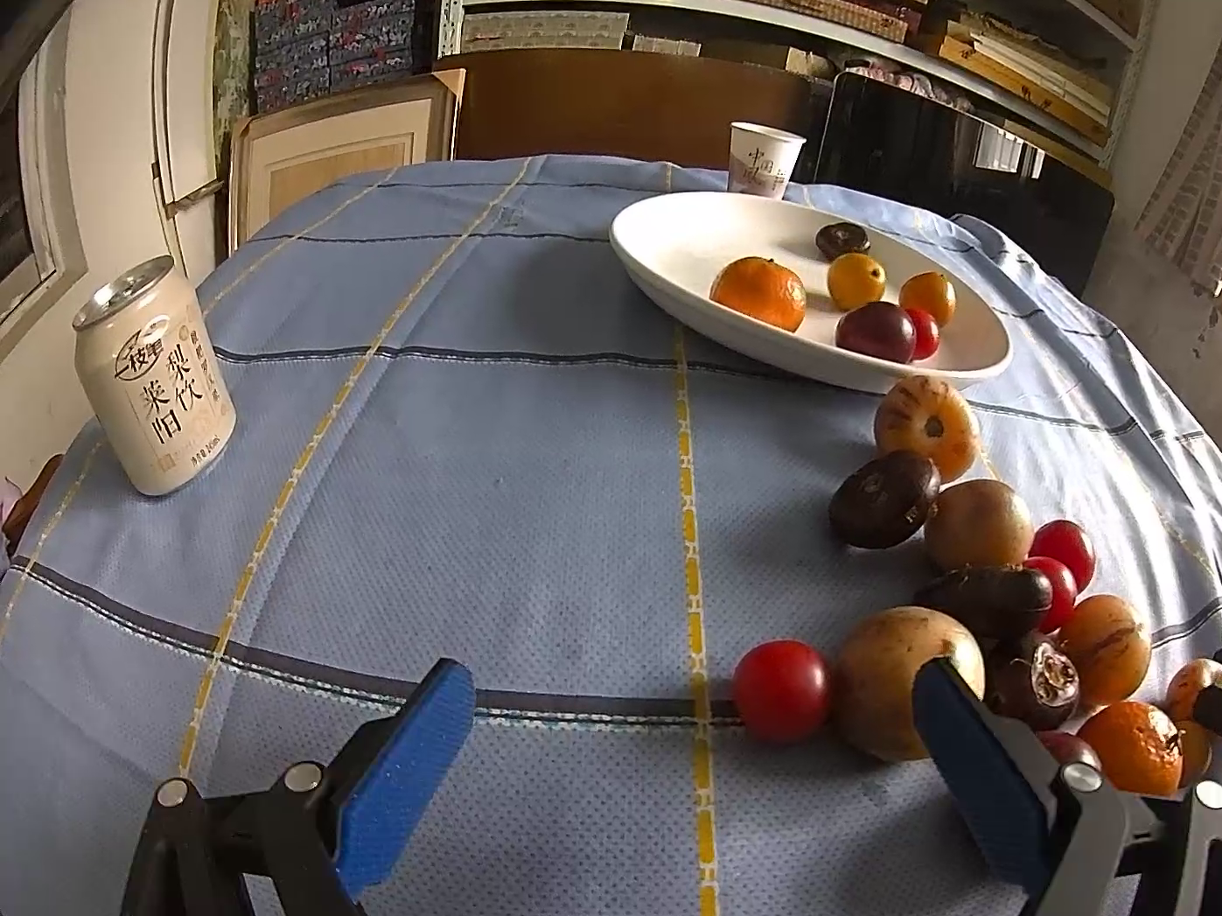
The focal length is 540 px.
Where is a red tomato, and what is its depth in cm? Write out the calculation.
Position in the image: (779, 679)
Opposite edges: (733, 693), (828, 689)
Size in the image = √((828 - 733)² + (693 - 689)²) = 95 px
Real size ≈ 2.5 cm
Distance from the camera = focal length · real size / size in the image = 540 · 2.5 / 95 = 14.2 cm
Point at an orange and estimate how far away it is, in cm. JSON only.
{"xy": [760, 288], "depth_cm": 23.0}
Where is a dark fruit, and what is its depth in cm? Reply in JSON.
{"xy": [882, 505], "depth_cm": 17.2}
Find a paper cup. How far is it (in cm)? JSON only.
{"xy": [760, 154], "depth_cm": 41.3}
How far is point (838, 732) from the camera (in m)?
0.142
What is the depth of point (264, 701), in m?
0.116
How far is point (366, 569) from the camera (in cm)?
15.4
